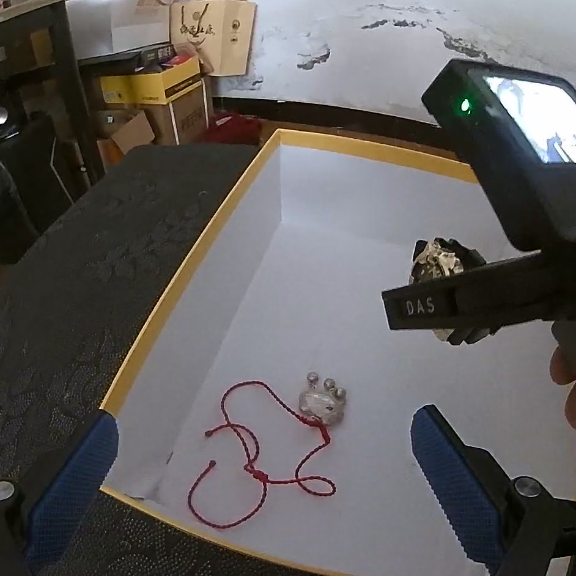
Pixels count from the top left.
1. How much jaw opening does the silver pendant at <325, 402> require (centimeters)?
Around 3.2 cm
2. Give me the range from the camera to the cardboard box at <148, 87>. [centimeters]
Around 103.0 cm
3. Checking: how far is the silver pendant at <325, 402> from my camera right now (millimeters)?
Around 253 mm
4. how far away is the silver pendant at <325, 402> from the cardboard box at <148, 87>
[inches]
Around 46.0 in
